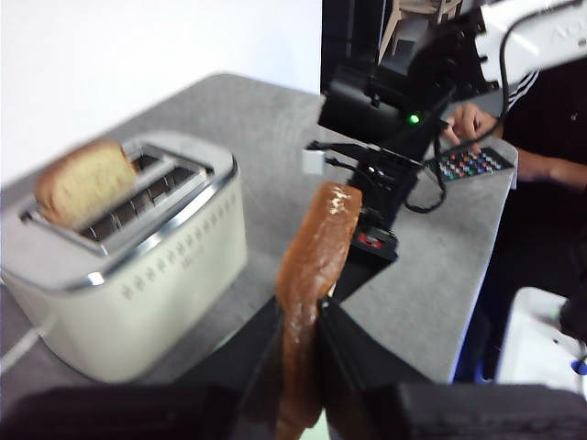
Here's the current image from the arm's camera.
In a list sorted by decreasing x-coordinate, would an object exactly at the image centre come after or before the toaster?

Before

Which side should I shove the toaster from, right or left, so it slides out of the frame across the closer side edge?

Right

